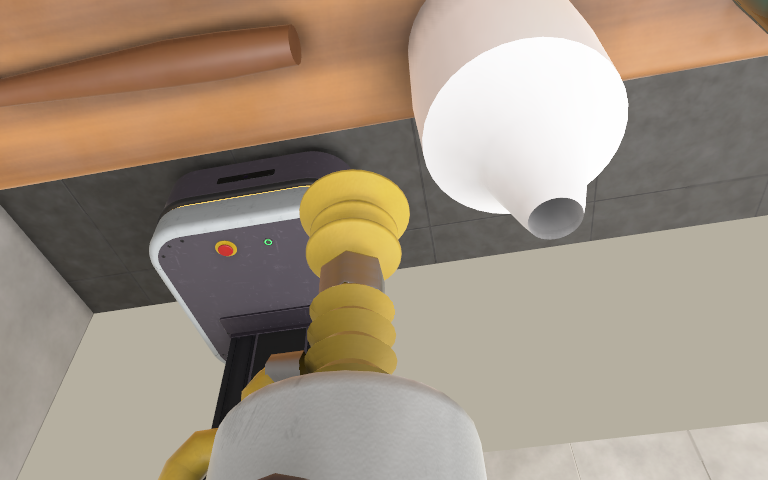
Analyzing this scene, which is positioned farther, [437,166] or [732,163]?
[732,163]

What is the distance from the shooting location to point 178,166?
1.37 meters

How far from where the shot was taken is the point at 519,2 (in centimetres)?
23.1

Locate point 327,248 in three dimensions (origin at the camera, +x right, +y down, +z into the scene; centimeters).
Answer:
(-1.1, 0.2, 11.0)

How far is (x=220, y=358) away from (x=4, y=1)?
52.45 inches

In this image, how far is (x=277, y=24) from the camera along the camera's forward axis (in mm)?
292

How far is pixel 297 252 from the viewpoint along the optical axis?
1240 mm

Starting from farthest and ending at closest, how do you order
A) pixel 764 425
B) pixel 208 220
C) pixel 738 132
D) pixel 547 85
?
pixel 764 425 → pixel 738 132 → pixel 208 220 → pixel 547 85

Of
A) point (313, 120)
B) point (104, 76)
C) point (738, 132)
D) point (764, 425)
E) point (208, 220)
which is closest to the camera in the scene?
point (104, 76)

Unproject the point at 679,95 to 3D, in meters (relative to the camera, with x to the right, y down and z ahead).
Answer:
(0.687, -0.336, 1.274)

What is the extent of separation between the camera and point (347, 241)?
4.29 inches

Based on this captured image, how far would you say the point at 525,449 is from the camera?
2.44 metres

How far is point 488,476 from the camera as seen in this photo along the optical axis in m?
2.39

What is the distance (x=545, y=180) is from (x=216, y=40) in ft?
0.60

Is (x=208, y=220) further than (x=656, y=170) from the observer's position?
No

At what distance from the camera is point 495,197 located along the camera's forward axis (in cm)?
22.3

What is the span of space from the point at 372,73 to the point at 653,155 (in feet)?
4.21

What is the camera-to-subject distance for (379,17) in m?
0.29

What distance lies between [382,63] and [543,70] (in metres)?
0.12

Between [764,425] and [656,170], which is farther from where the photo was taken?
[764,425]

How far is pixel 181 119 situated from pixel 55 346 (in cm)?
152.3

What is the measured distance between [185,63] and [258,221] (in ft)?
2.99

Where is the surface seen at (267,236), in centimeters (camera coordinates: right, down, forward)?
(-25.6, -0.8, 120.4)
